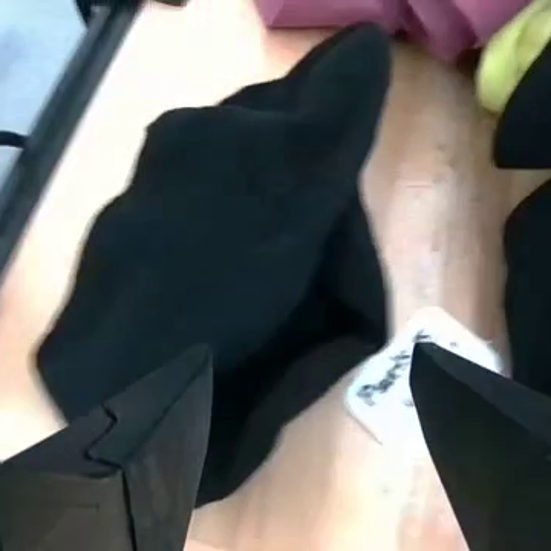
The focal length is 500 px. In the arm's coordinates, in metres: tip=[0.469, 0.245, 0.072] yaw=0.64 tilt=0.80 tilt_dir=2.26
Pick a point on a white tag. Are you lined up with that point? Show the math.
White tag: at (377, 395)
Going straight down, the gripper lands at: (305, 394)
Offset right in the image ≈ 0.025 m
Offset up in the image ≈ 0.007 m
Image right, in the arm's axes = (cos(yaw), sin(yaw)) = (cos(0.64), sin(0.64)) = (0.802, 0.597)
Image up, in the arm's axes = (-sin(yaw), cos(yaw)) = (-0.597, 0.802)
Move = offset right * image right + offset up * image up = 0.025 * (0.802, 0.597) + 0.007 * (-0.597, 0.802) = (0.016, 0.021) m
New position = tip + move = (0.469, 0.245) + (0.016, 0.021) = (0.485, 0.266) m
Distance to move = sqrt(0.016^2 + 0.021^2) = 0.026 m
Lined up (within 0.02 m)? 0.026 >= 0.02, so no
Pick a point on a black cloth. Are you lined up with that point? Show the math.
Black cloth: at (231, 262)
Going straight down, the gripper lands at: (305, 394)
Offset right in the image ≈ -0.021 m
Offset up in the image ≈ 0.036 m
Image right, in the arm's axes = (cos(yaw), sin(yaw)) = (cos(0.64), sin(0.64)) = (0.802, 0.597)
Image up, in the arm's axes = (-sin(yaw), cos(yaw)) = (-0.597, 0.802)
Move = offset right * image right + offset up * image up = -0.021 * (0.802, 0.597) + 0.036 * (-0.597, 0.802) = (-0.038, 0.016) m
New position = tip + move = (0.469, 0.245) + (-0.038, 0.016) = (0.431, 0.261) m
Distance to move = sqrt((-0.038)^2 + 0.016^2) = 0.041 m
Lined up (within 0.02 m)? 0.041 >= 0.02, so no
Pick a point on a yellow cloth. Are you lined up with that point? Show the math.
Yellow cloth: at (516, 45)
Going straight down, the gripper lands at: (305, 394)
Offset right in the image ≈ 0.081 m
Offset up in the image ≈ 0.125 m
Image right, in the arm's axes = (cos(yaw), sin(yaw)) = (cos(0.64), sin(0.64)) = (0.802, 0.597)
Image up, in the arm's axes = (-sin(yaw), cos(yaw)) = (-0.597, 0.802)
Move = offset right * image right + offset up * image up = 0.081 * (0.802, 0.597) + 0.125 * (-0.597, 0.802) = (-0.010, 0.149) m
New position = tip + move = (0.469, 0.245) + (-0.010, 0.149) = (0.459, 0.394) m
Distance to move = sqrt((-0.010)^2 + 0.149^2) = 0.149 m
Lined up (within 0.02 m)? 0.149 >= 0.02, so no
